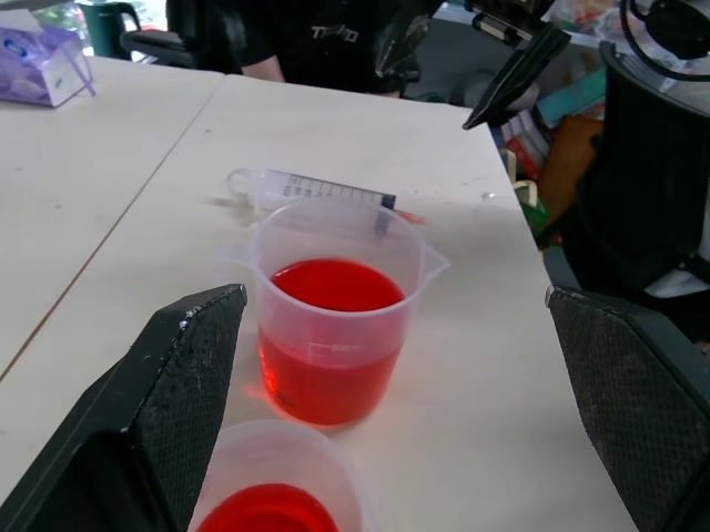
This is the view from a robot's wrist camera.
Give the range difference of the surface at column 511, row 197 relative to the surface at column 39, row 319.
20.7 cm

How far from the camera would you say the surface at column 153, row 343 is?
6.8 cm

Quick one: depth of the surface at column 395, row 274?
26.3 cm

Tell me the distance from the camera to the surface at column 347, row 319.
20.2 cm

